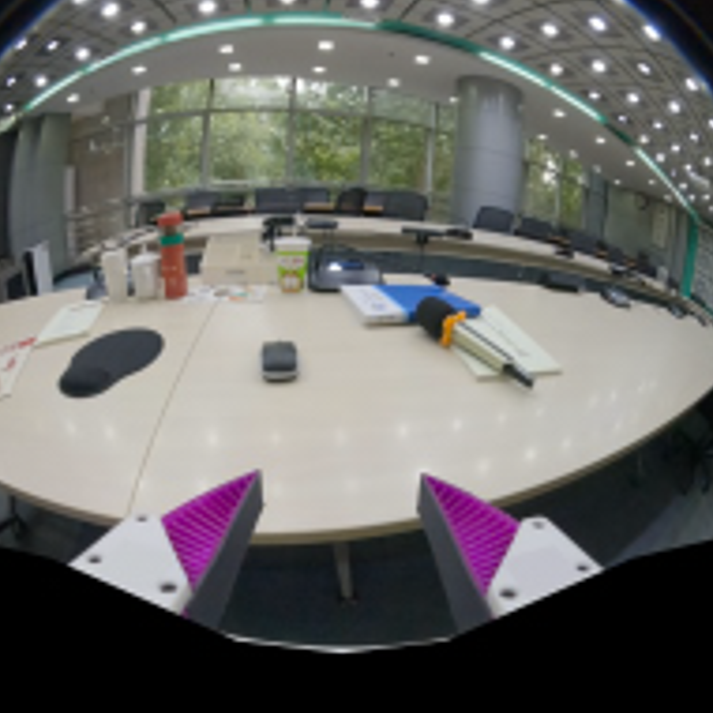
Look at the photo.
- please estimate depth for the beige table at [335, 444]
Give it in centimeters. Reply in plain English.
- The beige table at [335, 444] sits 37.0 centimeters from the camera.
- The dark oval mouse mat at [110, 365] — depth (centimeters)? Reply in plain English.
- The z-distance from the camera to the dark oval mouse mat at [110, 365] is 44.6 centimeters.
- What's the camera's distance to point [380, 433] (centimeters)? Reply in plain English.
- Point [380, 433] has a depth from the camera of 39.5 centimeters.
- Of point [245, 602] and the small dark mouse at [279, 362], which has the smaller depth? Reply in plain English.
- Of point [245, 602] and the small dark mouse at [279, 362], the one in front from the camera's view is the small dark mouse at [279, 362].
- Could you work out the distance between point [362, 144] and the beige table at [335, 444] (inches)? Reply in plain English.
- A string stretched from point [362, 144] to the beige table at [335, 444] would measure 229.3 inches.
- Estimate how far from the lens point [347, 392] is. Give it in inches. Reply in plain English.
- In this image, the depth of point [347, 392] is roughly 18.2 inches.
